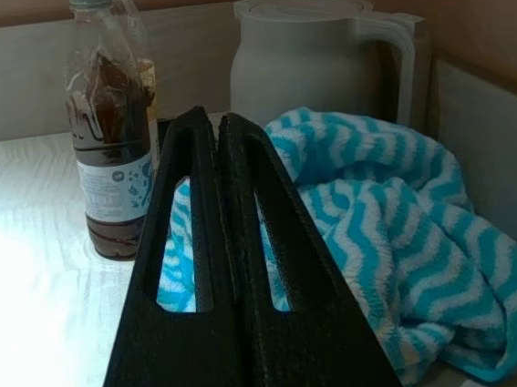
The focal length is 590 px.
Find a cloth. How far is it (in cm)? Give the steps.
Pixel: (449, 285)
Opposite edges: (356, 115), (500, 379)
Apparent size = √((500 − 356)² + (379 − 115)²) = 301 px
Real size ≈ 19.6 cm
Distance from the camera = focal length × real size / apparent size = 590 × 19.6 / 301 = 38.4 cm
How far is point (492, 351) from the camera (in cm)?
36.6
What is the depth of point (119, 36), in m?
0.46
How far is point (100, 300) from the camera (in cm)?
47.0
